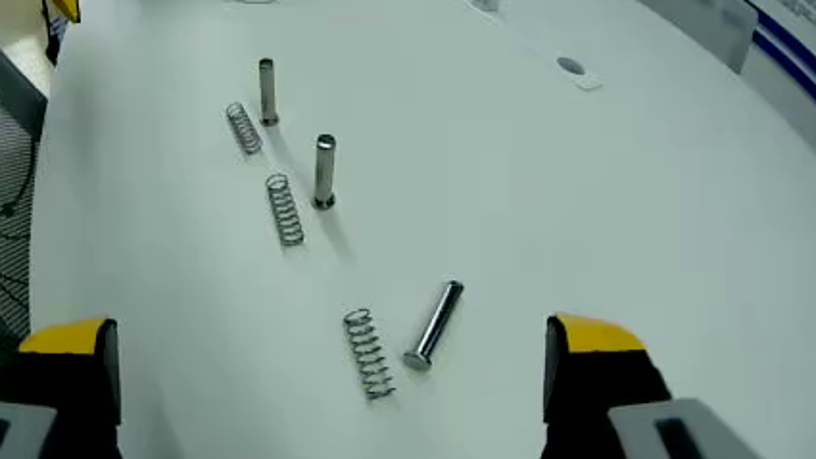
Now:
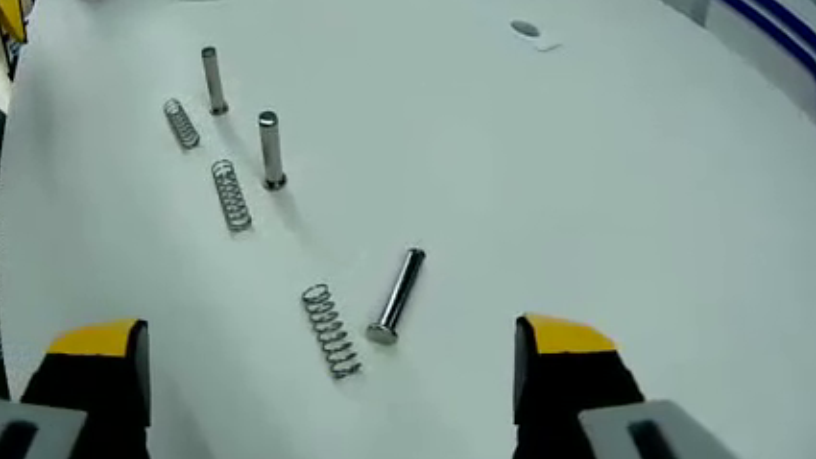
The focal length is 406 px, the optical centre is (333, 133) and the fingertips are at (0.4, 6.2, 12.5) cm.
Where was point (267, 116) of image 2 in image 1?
[326, 139]
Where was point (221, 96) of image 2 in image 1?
[273, 108]
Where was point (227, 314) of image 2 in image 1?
[271, 328]
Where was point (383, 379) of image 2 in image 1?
[415, 404]
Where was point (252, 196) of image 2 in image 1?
[303, 213]
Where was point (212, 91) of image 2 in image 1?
[264, 102]
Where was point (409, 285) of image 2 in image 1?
[446, 316]
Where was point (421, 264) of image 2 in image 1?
[459, 296]
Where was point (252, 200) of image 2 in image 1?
[304, 217]
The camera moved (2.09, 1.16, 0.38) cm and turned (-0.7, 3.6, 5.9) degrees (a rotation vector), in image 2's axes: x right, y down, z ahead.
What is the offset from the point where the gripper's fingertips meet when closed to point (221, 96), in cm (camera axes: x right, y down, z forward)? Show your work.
Match in image 1: (273, 108)
Lens distortion: too large to triangulate
Depth by eye ≈ 32.5 cm
Right of the camera ≈ -9.2 cm
Down from the camera ≈ -3.0 cm
Offset = (right, down, depth) − fingertips = (-9.2, -3.0, 32.5) − (0.4, 6.2, 12.5) = (-9.6, -9.2, 20.0) cm
If I closed now, would that point be between the fingertips? no
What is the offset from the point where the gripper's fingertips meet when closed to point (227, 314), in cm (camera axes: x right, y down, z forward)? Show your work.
Match in image 1: (271, 328)
Lens distortion: too large to triangulate
Depth by eye ≈ 20.2 cm
Right of the camera ≈ -5.8 cm
Down from the camera ≈ 9.9 cm
Offset = (right, down, depth) − fingertips = (-5.8, 9.9, 20.2) − (0.4, 6.2, 12.5) = (-6.2, 3.7, 7.7) cm
If I closed now, would that point be between the fingertips? no
